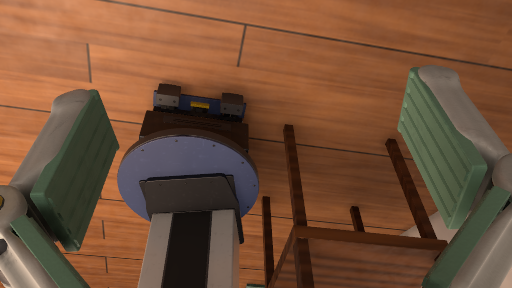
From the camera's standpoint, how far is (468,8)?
45.45 inches

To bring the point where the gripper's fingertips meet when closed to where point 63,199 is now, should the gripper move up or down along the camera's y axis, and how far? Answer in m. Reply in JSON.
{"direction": "down", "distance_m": 0.026}

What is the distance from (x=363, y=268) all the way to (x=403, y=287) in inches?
6.99

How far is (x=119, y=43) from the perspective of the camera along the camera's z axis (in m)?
1.201

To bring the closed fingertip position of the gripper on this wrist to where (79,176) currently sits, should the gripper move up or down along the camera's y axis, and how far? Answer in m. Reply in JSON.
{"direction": "down", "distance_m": 0.021}

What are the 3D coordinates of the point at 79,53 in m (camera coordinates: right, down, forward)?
(-0.524, -0.268, 1.220)

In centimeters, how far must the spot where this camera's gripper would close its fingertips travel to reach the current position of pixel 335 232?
100.2

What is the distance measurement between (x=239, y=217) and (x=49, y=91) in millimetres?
728

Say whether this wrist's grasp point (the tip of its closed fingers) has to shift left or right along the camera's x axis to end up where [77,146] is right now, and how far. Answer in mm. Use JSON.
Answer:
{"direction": "left", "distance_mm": 48}

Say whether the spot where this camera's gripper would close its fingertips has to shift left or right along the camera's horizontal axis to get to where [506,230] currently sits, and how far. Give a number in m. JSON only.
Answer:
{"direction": "right", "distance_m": 0.053}

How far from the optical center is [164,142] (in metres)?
1.142

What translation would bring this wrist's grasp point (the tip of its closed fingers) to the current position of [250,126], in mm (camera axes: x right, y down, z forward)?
(-19, -48, 1286)

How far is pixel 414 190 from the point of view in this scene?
1.290 m

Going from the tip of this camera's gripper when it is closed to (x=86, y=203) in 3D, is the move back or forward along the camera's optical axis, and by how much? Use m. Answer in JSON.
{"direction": "back", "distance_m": 0.018}

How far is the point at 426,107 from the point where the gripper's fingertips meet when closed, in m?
0.052

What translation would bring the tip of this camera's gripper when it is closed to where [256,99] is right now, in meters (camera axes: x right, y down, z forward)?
(0.002, -0.134, 1.210)

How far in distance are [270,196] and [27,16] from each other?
1039 mm

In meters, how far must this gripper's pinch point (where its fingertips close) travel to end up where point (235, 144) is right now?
1.057

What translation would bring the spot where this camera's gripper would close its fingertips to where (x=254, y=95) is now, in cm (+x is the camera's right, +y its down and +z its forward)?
(-0.4, -14.5, 119.9)

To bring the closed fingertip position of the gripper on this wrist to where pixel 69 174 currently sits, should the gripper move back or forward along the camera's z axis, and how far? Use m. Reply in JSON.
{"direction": "back", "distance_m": 0.029}
